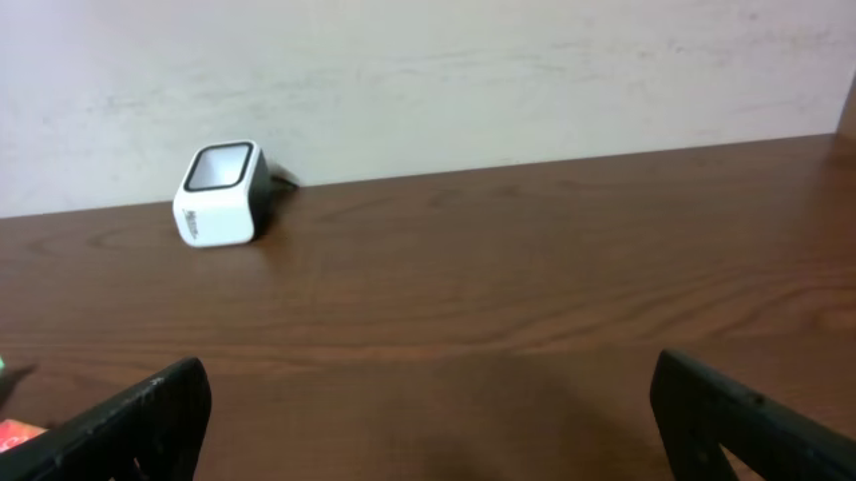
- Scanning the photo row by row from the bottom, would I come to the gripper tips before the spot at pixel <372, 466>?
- no
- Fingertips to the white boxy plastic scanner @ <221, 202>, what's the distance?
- 43.6 cm
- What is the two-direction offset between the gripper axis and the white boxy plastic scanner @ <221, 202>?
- left 22.1 cm and down 8.6 cm
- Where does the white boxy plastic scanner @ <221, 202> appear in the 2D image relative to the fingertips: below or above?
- above
